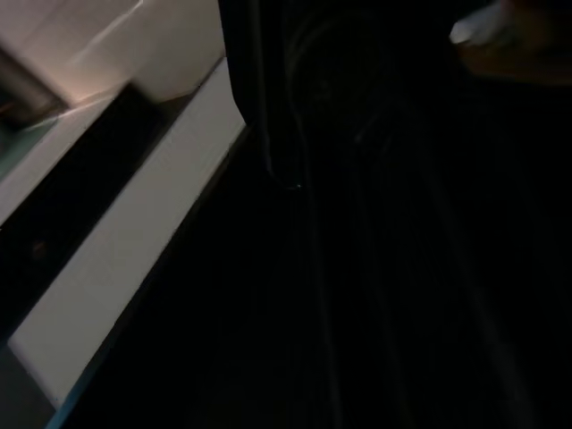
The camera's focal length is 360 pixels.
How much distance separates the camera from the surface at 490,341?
5.7 cm

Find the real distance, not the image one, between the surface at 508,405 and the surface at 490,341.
1.2 cm

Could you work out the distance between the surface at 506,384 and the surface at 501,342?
0.7 cm

